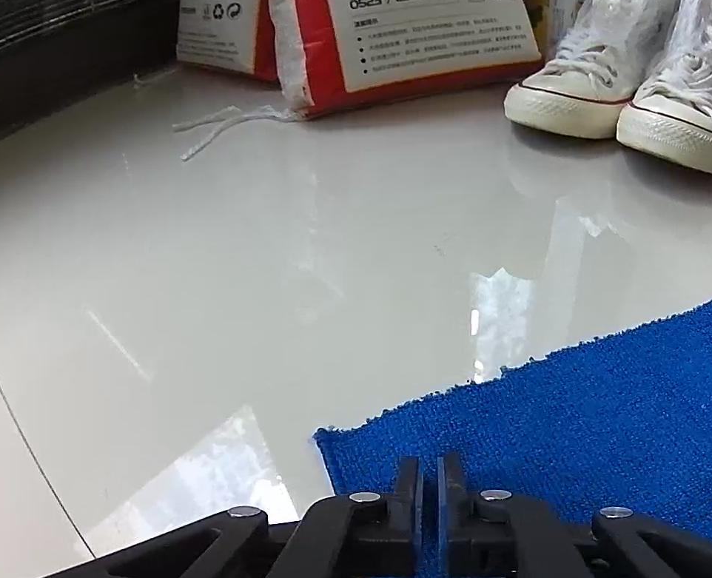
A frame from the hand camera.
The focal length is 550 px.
For this image, determine the depth of the spot at pixel [630, 219]. Measure in millimetres. No need to be exact. Just the number.

292

Checking: how far is the glossy pale floor at pixel [195, 309] from my camera right now? Measure in millimetres. No need to be exact. Just the number.

257

Report the depth value at the spot at pixel [437, 28]. Measure in millimetres. No need to be exact. Just the number.

410

Length of the straight line joining the spot at pixel [394, 374] and the glossy pale floor at pixel [195, 309]? Measure in millimetres. No need to be exact. Just the number.

104

